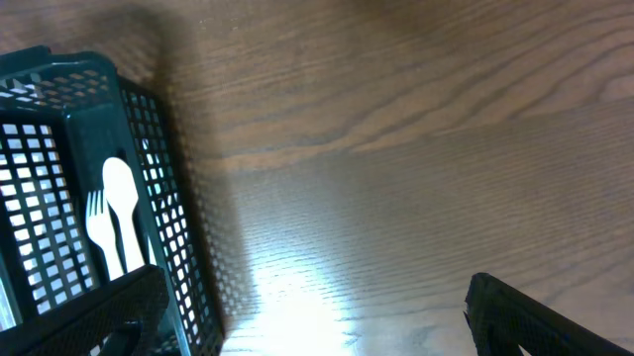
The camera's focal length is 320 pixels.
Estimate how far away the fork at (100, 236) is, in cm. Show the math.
True span ≈ 2.5 cm
Endpoints: (90, 239), (114, 233)
Apparent span = sqrt((114 - 90)^2 + (239 - 233)^2) = 25 px
Distance from the camera = focal length * true span / apparent span = 320 * 2.5 / 25 = 32.0 cm
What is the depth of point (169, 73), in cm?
30.2
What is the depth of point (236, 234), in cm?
31.4
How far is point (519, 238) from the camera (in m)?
0.30
